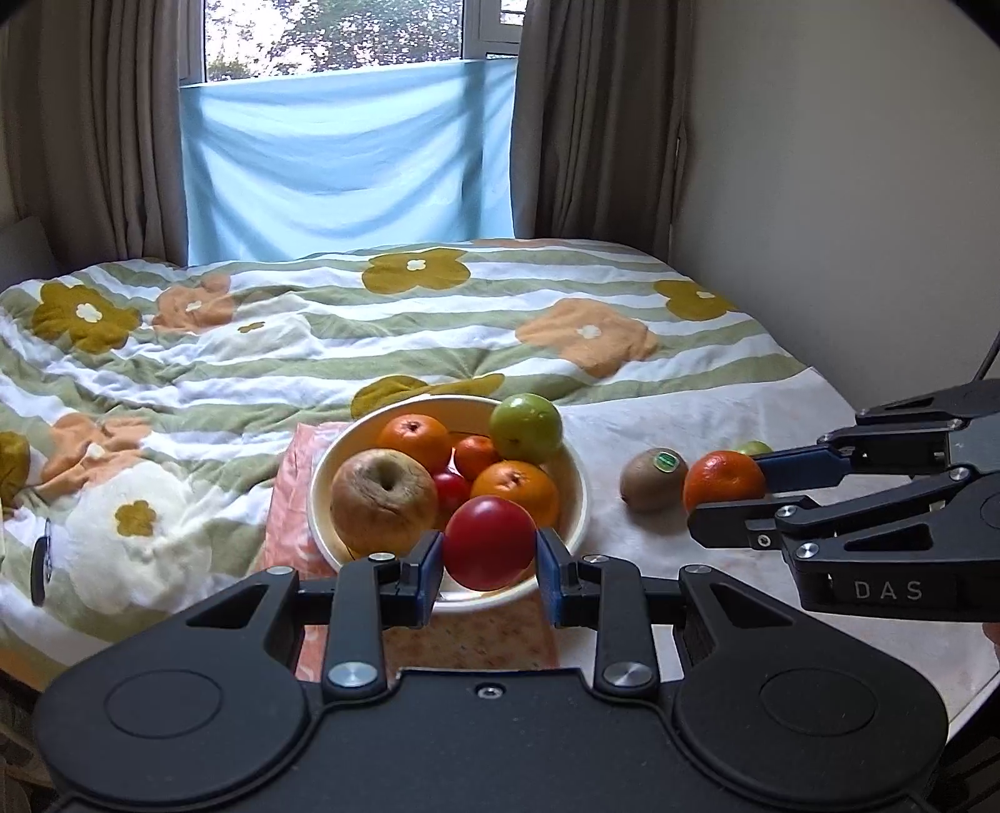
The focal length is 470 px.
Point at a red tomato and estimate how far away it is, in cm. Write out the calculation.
Pixel: (487, 548)
Endpoints: (487, 590), (490, 496)
Span in the image = √((490 - 487)² + (590 - 496)²) = 94 px
Physical span ≈ 3.1 cm
Depth = focal length · physical span / span in the image = 470 · 3.1 / 94 = 15.5 cm
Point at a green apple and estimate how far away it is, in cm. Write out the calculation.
Pixel: (525, 424)
Endpoints: (491, 421), (562, 434)
Span in the image = √((562 - 491)² + (434 - 421)²) = 72 px
Physical span ≈ 5.2 cm
Depth = focal length · physical span / span in the image = 470 · 5.2 / 72 = 33.9 cm
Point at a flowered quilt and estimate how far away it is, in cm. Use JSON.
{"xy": [157, 391], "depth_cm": 75.4}
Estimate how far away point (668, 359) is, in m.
0.87
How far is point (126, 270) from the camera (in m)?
1.00
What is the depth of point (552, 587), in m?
0.12
